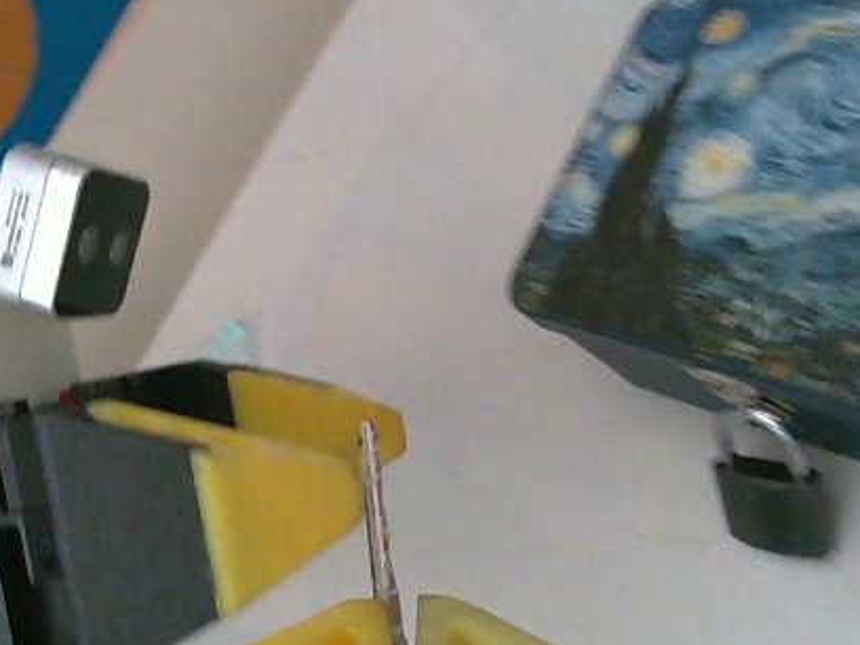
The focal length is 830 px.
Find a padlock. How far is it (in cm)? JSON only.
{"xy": [778, 511], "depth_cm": 24.5}
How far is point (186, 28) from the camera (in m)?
0.672
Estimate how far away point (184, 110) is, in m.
0.689
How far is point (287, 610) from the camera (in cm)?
41.9
